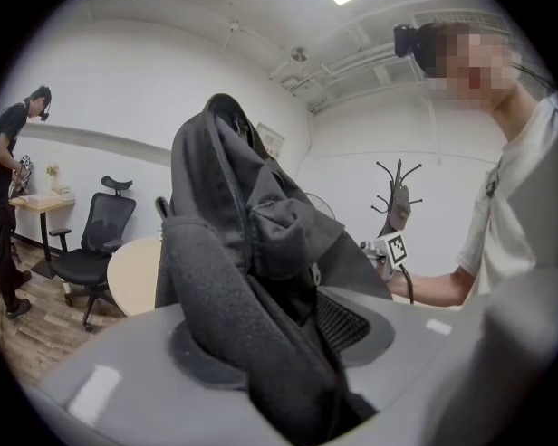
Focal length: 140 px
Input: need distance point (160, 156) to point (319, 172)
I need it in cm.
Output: 198.9 cm
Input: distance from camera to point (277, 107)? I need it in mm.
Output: 1626 mm
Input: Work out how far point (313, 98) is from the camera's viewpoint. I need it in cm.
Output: 171.4 cm
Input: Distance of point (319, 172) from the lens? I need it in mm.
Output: 1821 mm
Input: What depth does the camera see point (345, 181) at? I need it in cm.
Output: 151.7 cm
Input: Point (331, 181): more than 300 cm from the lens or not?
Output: No
